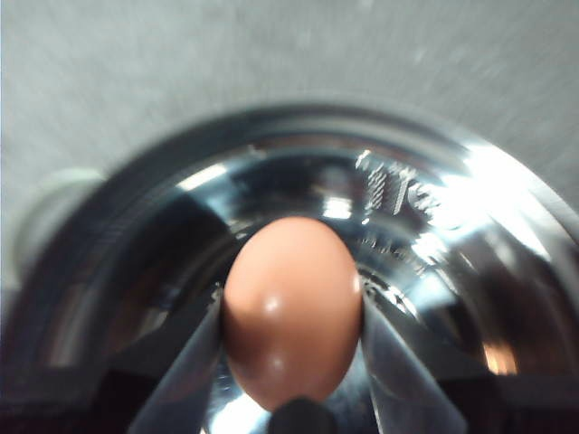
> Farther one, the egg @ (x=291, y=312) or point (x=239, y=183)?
Point (x=239, y=183)
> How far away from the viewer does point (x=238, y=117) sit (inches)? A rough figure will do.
7 in
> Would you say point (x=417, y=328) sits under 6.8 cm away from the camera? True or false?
False
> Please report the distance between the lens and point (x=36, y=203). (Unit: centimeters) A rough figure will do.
19 cm
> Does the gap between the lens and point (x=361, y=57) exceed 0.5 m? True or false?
False
